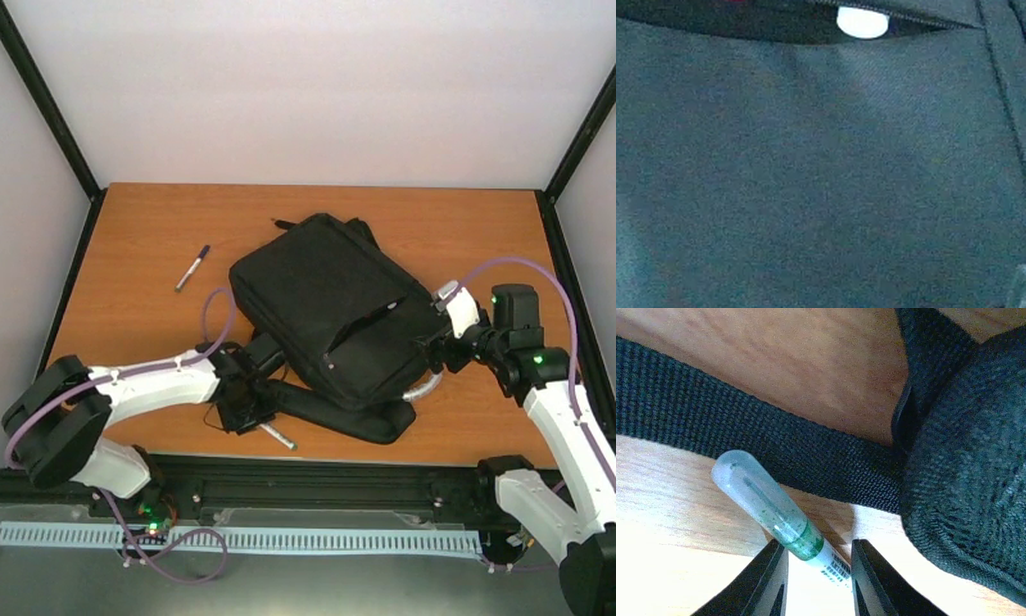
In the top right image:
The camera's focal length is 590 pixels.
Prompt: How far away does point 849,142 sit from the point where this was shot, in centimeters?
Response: 20.9 cm

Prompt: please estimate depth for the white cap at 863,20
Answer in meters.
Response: 0.219 m

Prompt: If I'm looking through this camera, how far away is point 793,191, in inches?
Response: 7.8 in

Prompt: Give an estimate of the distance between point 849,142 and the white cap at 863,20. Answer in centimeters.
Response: 4.7 cm

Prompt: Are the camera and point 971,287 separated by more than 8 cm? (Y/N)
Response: Y

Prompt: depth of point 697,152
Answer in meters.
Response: 0.192 m

